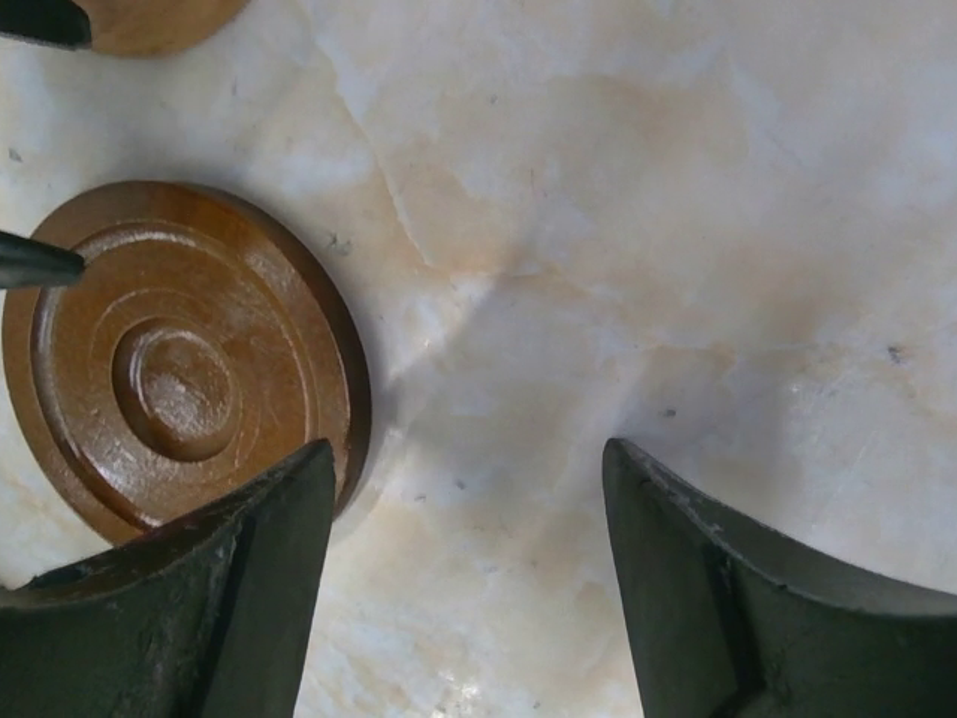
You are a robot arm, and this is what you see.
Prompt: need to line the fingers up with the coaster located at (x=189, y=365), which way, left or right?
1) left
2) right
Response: 1

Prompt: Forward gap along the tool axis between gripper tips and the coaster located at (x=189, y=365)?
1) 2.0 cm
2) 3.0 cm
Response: 2

